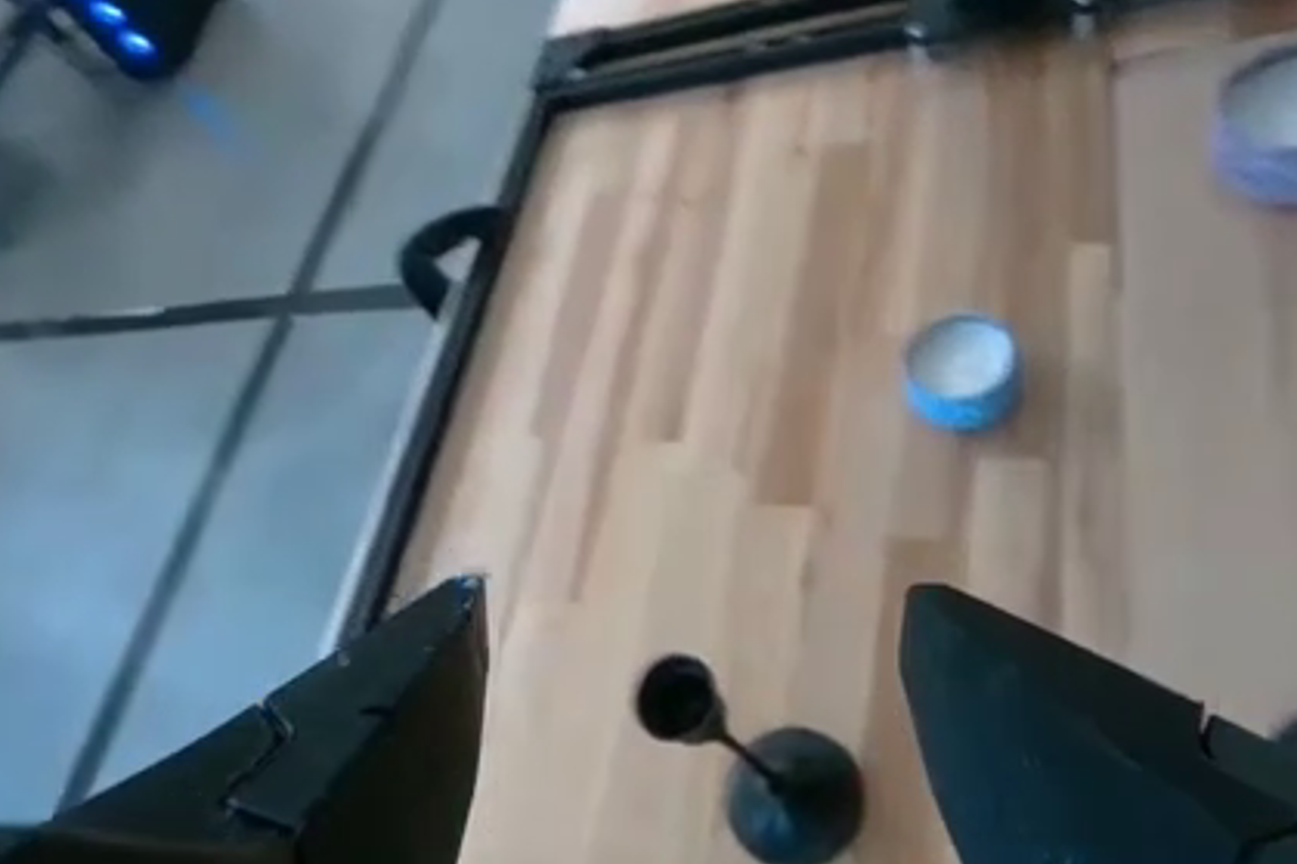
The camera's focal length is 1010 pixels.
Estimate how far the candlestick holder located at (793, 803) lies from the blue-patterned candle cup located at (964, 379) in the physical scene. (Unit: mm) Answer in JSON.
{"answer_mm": 245}

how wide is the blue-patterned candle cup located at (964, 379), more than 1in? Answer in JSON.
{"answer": true}

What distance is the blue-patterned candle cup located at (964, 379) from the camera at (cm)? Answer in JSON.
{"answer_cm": 55}

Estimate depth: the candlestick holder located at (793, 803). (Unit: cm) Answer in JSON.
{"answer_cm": 48}

